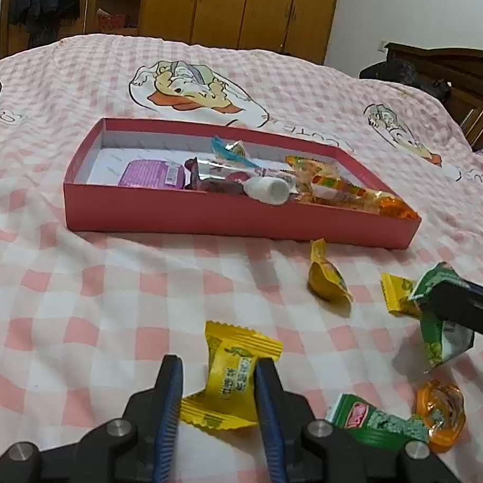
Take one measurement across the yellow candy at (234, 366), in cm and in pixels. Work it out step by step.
Physical span ≈ 4.2 cm
Endpoints: (216, 430), (246, 327)
Apparent span = sqrt((246 - 216)^2 + (430 - 327)^2) = 107 px
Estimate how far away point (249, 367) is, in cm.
11.7
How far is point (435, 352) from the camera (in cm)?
14.2
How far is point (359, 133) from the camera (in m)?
0.594
